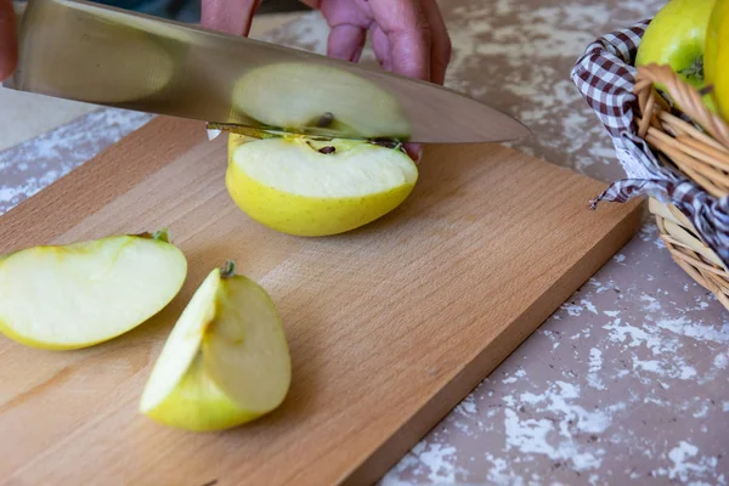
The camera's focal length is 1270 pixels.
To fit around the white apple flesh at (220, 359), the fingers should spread fifty-five millimetres.
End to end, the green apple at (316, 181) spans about seventy-four millimetres.
